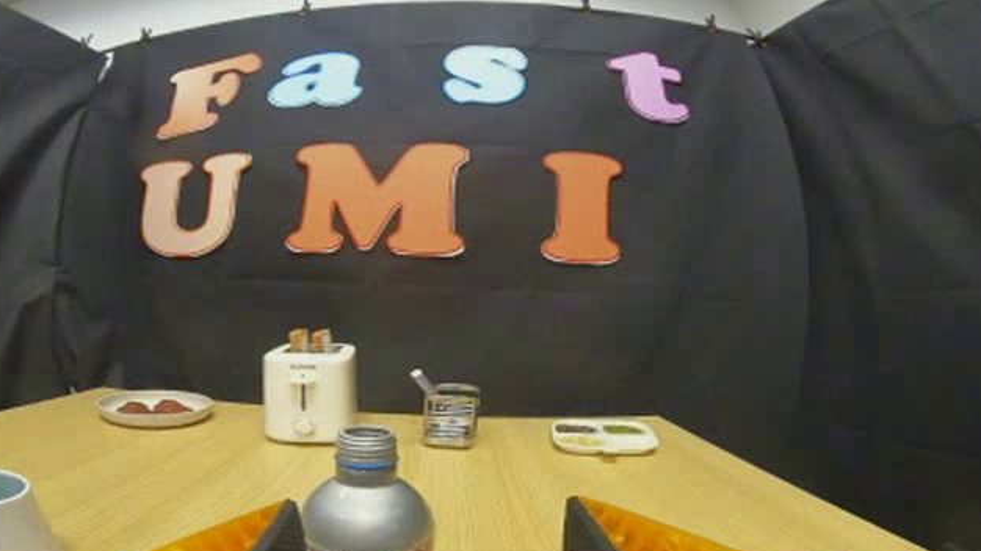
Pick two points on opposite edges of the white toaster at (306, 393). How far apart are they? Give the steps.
True size ~ 14.2 cm
Endpoints: (264, 393), (354, 393)
Size in the image = 354 - 264 = 90 px
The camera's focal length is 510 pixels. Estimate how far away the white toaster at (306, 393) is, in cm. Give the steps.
Depth = focal length * true size / size in the image = 510 * 14.2 / 90 = 80.5 cm
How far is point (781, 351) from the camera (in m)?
0.868
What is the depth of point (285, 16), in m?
0.998
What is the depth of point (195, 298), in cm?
101.7
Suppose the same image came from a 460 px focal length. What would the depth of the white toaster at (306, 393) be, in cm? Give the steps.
Depth = focal length * true size / size in the image = 460 * 14.2 / 90 = 72.6 cm
